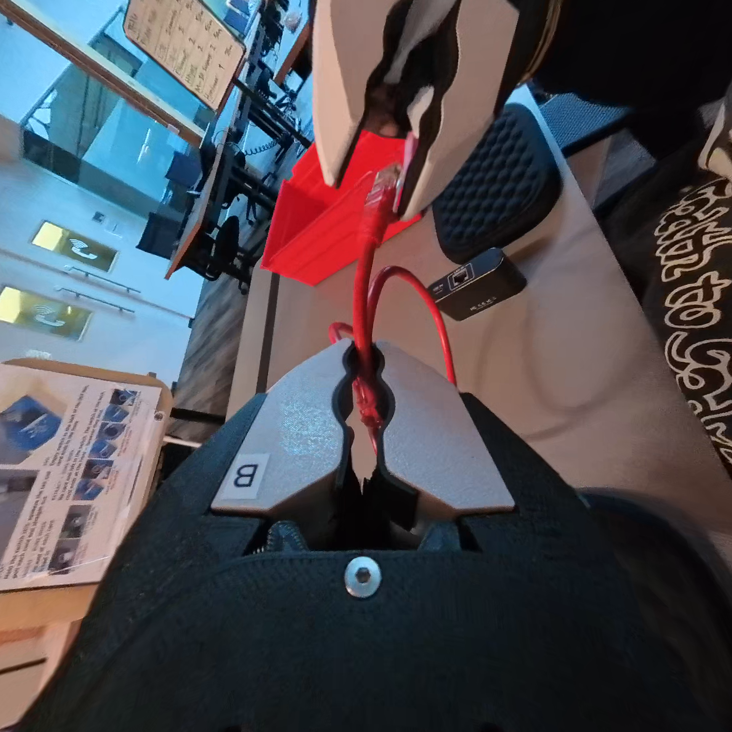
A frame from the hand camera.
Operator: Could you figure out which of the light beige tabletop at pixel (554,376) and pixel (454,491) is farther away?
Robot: the light beige tabletop at pixel (554,376)
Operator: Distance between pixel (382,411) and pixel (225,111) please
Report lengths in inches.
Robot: 170.5 in
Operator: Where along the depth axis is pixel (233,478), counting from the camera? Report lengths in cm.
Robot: 7.0 cm
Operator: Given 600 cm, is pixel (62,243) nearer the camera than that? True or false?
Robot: true
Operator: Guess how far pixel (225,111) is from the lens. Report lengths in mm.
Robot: 3195 mm
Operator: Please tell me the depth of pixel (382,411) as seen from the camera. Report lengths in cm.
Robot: 10.6 cm
